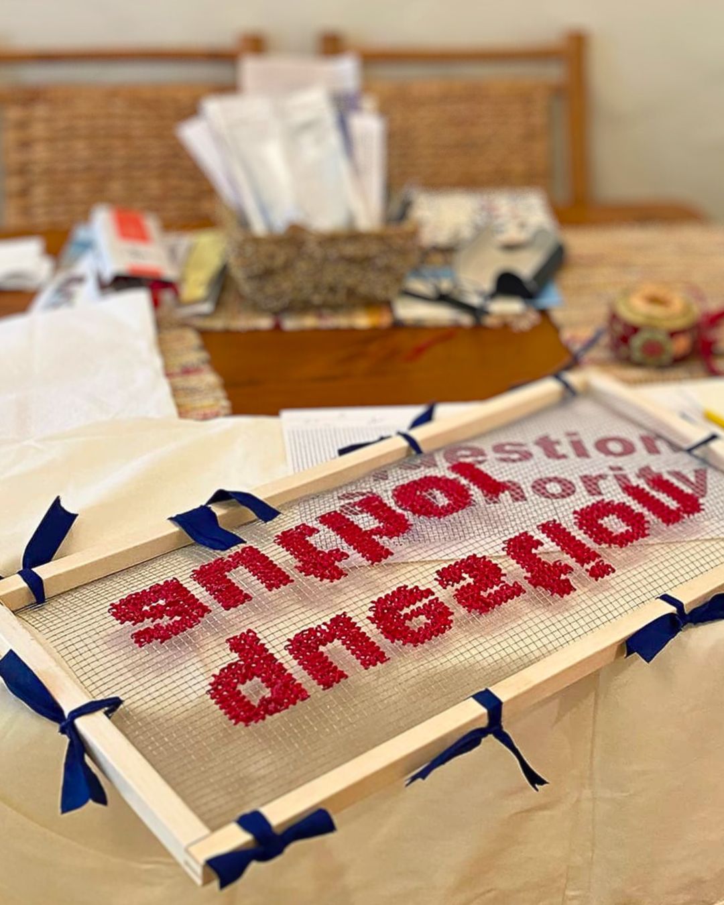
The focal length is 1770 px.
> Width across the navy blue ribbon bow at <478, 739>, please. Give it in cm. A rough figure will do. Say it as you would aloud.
ten centimetres
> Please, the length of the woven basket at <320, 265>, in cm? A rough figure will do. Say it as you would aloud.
twenty-four centimetres
